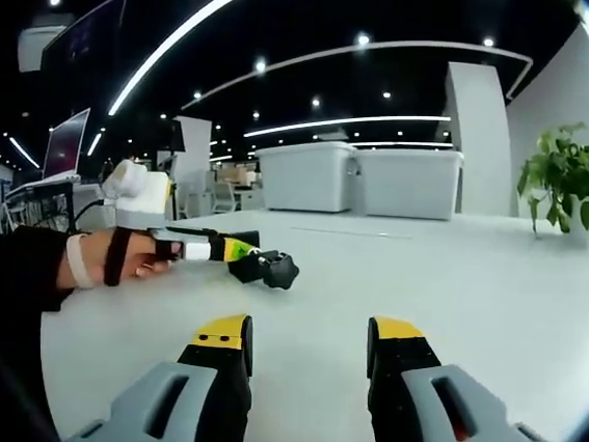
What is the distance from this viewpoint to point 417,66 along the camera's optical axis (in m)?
2.404

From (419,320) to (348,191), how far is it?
0.786 metres

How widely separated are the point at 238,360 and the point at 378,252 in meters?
0.330

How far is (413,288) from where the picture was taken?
0.703 ft

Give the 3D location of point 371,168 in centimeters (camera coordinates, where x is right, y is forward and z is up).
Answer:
(27.3, 73.4, 18.7)

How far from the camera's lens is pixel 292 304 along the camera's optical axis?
20.3 cm

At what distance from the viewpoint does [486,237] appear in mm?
389

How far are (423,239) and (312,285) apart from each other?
1.063 ft

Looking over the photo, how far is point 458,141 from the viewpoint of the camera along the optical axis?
6.908ft

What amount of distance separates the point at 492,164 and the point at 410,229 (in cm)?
250.2

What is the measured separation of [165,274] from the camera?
0.257 m

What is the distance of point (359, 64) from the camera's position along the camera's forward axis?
8.973 feet

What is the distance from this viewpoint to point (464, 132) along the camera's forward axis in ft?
6.257

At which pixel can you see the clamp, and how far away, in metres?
[262,266], 0.224 metres

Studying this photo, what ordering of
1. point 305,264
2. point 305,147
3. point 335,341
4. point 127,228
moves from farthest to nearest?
point 305,147 → point 305,264 → point 127,228 → point 335,341

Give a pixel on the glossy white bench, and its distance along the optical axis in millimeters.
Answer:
(485, 274), 210 millimeters

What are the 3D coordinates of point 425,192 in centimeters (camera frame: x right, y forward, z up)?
(44.8, 65.3, 9.6)

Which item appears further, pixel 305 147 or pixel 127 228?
pixel 305 147

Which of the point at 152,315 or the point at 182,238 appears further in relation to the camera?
the point at 182,238
